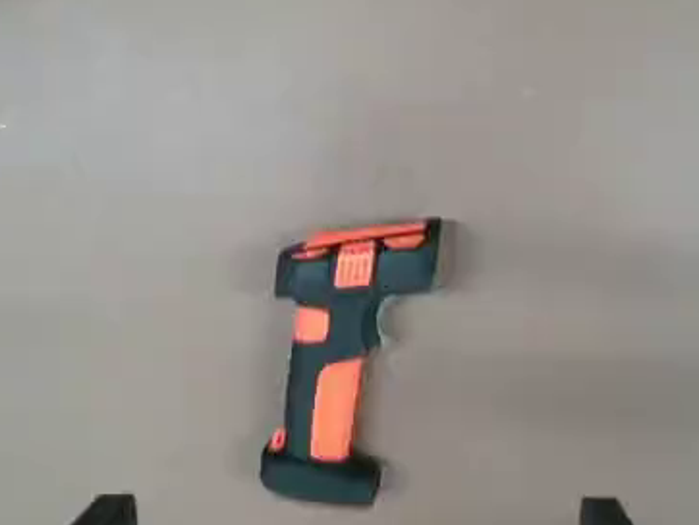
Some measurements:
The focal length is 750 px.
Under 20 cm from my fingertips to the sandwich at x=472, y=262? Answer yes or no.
Not visible.
